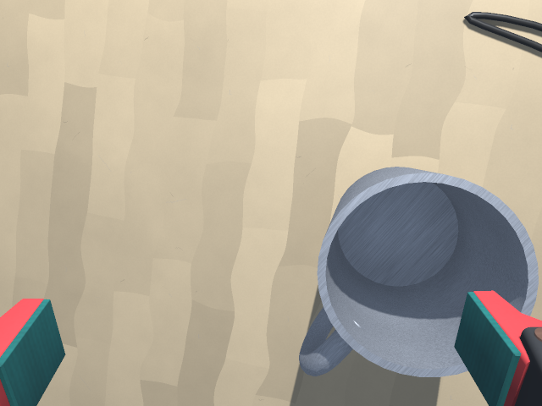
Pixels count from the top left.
Question: The mug at (413, 271) or the surface at (48, 353): which one is farther away from the camera?
a) the mug at (413, 271)
b) the surface at (48, 353)
Answer: a

Question: The surface at (430, 357) or the surface at (75, 339): which one is farther away from the camera?
a) the surface at (75, 339)
b) the surface at (430, 357)
Answer: a

Question: The surface at (462, 284) or the surface at (105, 123): which one is farther away from the camera?
a) the surface at (462, 284)
b) the surface at (105, 123)
Answer: b

Question: What's the z-distance of the surface at (163, 153) from the camera?
a) 0.059 metres
b) 0.260 metres
c) 0.097 metres
d) 0.159 metres
Answer: b

Question: Depth to the surface at (185, 143), please.
a) 0.709 metres
b) 0.256 metres
c) 0.426 metres
Answer: b

Question: Estimate the true distance between the surface at (75, 339) and the mug at (413, 271).
a) 0.150 metres
b) 0.097 metres
c) 0.232 metres
Answer: c

Question: Could you tell me how far apart the surface at (185, 143) and the surface at (462, 284) really are?
a) 0.579 metres
b) 0.096 metres
c) 0.174 metres
d) 0.318 metres
Answer: c

Question: Give me the direct distance from the surface at (48, 353) to the surface at (163, 153).
a) 0.177 metres
b) 0.102 metres
c) 0.059 metres
Answer: a

